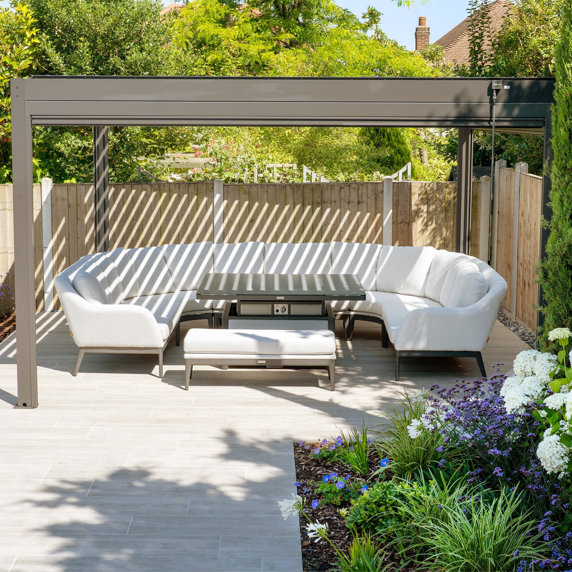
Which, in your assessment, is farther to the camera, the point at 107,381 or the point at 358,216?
the point at 358,216

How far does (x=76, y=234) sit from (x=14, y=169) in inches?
165

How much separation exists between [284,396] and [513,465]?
2.55m

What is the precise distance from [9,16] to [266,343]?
7322mm

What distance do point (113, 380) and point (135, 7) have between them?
8.47m

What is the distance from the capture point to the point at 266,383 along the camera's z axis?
259 inches

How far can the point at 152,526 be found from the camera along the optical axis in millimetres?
3881

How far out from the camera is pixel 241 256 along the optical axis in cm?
895

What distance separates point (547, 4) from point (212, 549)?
10.1 metres

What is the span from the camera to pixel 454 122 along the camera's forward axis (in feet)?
19.1

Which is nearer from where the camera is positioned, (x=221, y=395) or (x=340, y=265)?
(x=221, y=395)

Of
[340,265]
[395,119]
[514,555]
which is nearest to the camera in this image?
[514,555]

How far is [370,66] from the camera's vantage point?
1873 centimetres

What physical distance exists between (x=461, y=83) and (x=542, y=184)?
1.09 m

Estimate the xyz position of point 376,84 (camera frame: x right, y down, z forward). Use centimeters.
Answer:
(73, -163, 569)

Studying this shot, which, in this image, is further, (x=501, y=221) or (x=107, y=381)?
(x=501, y=221)

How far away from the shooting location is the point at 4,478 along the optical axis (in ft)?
14.6

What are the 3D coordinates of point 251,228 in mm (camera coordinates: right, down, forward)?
(-491, -819, 10078)

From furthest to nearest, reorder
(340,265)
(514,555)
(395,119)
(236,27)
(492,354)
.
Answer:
(236,27), (340,265), (492,354), (395,119), (514,555)

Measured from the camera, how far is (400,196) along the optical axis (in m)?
10.1

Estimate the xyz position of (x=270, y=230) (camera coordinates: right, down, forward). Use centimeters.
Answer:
(-22, -79, 1012)

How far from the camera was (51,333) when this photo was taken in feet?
27.5

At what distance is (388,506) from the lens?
148 inches
